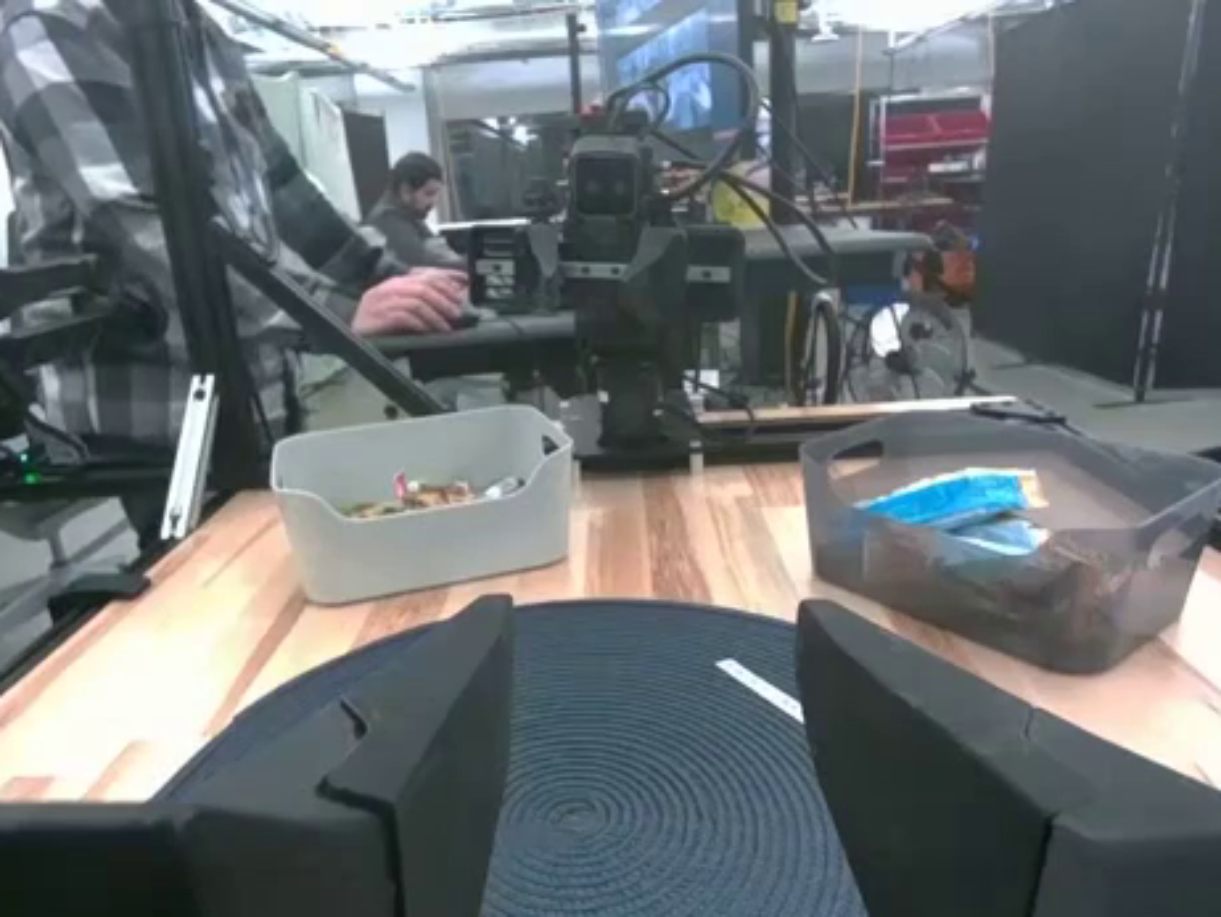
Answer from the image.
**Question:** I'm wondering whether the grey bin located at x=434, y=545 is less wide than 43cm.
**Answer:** Yes.

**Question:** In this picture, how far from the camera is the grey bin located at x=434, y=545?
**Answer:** 55.1cm.

